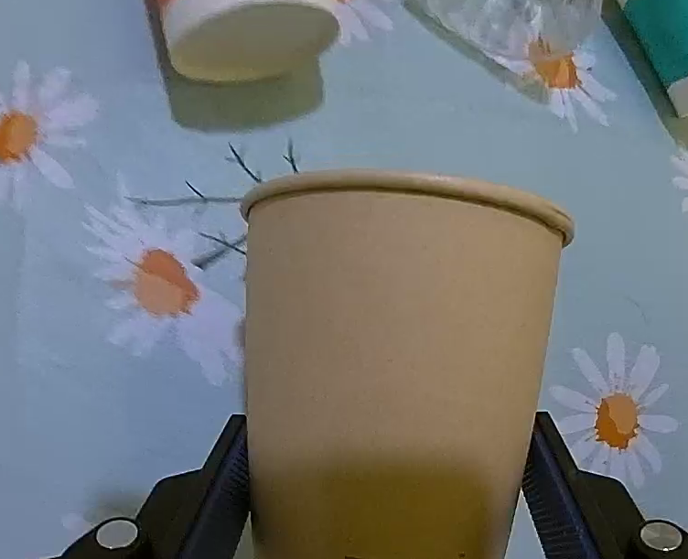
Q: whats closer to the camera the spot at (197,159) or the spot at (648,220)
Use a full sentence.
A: Of the spot at (197,159) and the spot at (648,220), the one in front from the camera's view is the spot at (197,159).
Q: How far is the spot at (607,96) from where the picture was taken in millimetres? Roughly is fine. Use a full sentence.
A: Measured from the camera, the spot at (607,96) is 235 mm away.
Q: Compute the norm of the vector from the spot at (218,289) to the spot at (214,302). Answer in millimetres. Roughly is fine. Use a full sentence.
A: Taking depth into account, the spot at (218,289) and the spot at (214,302) are 4 mm apart.
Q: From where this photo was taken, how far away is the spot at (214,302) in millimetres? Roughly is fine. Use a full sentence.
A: From the viewpoint of this photo, the spot at (214,302) is 173 mm away.
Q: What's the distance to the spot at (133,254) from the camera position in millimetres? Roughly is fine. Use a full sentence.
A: Relative to the camera, the spot at (133,254) sits at a depth of 170 mm.
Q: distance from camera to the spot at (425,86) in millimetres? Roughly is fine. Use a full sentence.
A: The image puts the spot at (425,86) at a depth of 209 mm.
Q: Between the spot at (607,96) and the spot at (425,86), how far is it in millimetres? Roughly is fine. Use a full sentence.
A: The real-world distance between the spot at (425,86) and the spot at (607,96) is approximately 95 mm.
